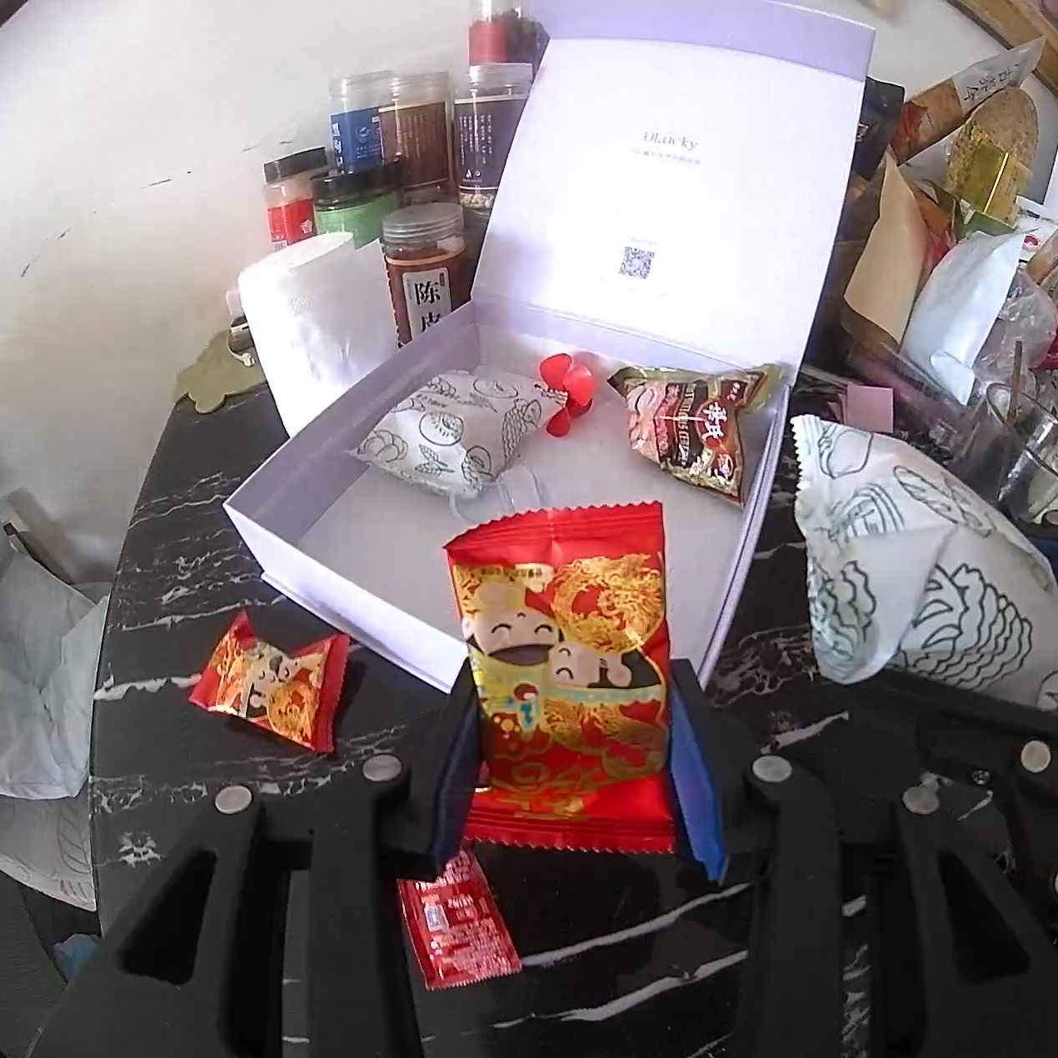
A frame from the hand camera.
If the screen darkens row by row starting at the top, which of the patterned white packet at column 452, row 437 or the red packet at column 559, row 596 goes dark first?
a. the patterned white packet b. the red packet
a.
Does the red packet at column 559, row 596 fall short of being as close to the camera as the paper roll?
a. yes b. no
b.
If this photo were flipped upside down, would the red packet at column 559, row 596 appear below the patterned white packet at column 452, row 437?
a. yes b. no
b.
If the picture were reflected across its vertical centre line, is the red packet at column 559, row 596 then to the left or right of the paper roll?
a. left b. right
a.
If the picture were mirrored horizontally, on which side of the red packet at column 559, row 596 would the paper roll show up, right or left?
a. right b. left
a.
